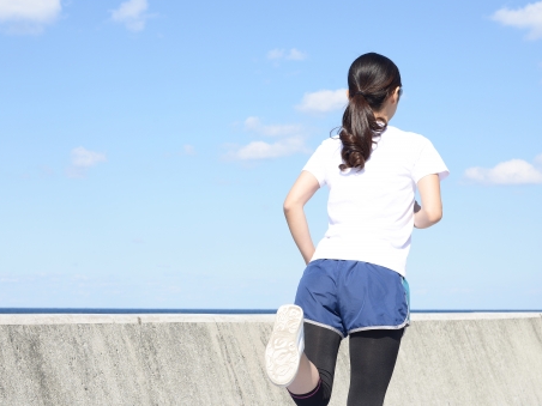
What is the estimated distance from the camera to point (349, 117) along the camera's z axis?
12.3 ft

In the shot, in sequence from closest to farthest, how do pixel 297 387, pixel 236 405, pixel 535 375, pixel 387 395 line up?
1. pixel 297 387
2. pixel 236 405
3. pixel 387 395
4. pixel 535 375

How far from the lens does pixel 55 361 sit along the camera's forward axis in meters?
4.32

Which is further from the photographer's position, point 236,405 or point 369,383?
point 236,405

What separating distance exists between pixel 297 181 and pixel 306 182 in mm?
45

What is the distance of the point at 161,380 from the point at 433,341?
2714 mm

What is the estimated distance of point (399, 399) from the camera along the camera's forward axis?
6244mm

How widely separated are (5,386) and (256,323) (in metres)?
1.77

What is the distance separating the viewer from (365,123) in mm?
3702

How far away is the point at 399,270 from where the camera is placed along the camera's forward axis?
12.0 ft

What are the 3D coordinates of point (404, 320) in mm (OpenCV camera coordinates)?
(522, 459, 3610)

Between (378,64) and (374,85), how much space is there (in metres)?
0.09

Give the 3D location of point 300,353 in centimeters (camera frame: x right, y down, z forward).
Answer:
(11, 56, 340)

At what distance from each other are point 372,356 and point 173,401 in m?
1.53

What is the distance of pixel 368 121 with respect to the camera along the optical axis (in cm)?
371

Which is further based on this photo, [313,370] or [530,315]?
[530,315]

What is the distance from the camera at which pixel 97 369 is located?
4486 millimetres

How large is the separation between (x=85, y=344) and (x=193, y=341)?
28.6 inches

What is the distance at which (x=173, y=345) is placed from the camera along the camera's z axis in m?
4.91

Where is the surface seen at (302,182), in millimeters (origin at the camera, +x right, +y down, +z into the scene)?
(132, -84, 3848)

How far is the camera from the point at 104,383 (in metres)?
4.48

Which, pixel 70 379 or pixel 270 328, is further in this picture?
pixel 270 328

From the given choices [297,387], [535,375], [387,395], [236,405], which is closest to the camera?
[297,387]
